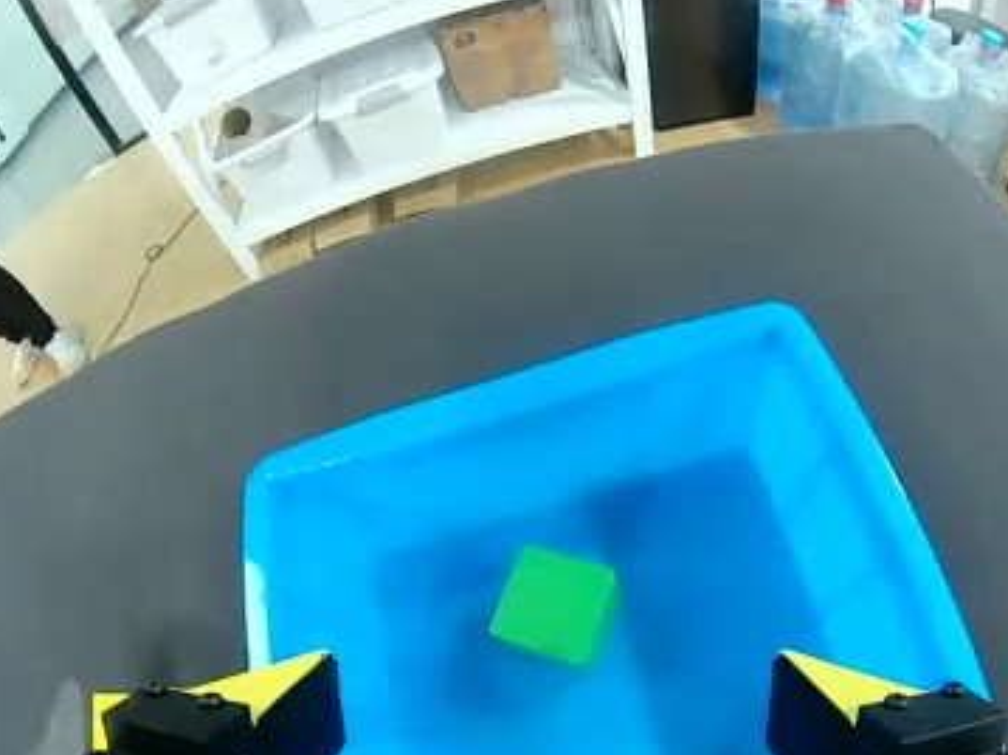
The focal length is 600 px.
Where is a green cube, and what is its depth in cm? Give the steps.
Position in the image: (553, 612)
Endpoints: (505, 588), (607, 622)
Apparent size = √((607 − 505)² + (622 − 588)²) = 108 px
Real size ≈ 3.1 cm
Depth = focal length × real size / apparent size = 600 × 3.1 / 108 = 17.2 cm
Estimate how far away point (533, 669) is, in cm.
18.8
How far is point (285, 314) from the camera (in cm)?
29.1
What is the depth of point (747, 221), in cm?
27.7
